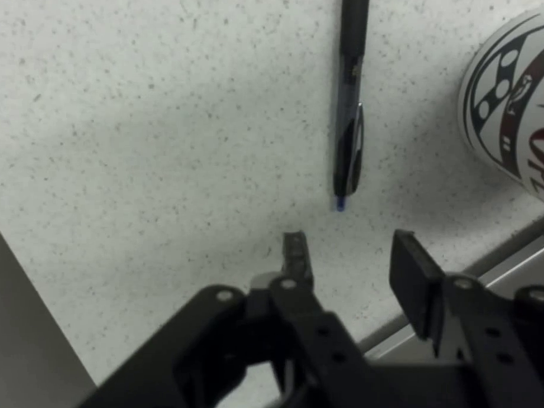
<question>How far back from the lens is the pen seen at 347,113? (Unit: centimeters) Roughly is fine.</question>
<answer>The camera is 22 cm from the pen seen at 347,113.</answer>
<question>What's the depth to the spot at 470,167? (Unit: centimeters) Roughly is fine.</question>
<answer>Depth: 24 cm.</answer>
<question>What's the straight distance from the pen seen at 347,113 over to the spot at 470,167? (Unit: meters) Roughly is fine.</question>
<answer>I get 0.08 m.</answer>
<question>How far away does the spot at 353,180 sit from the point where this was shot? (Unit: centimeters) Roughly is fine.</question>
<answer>Around 24 cm.</answer>
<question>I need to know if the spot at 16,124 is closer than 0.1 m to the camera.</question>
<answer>No.</answer>
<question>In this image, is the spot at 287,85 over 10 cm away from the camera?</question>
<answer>Yes.</answer>
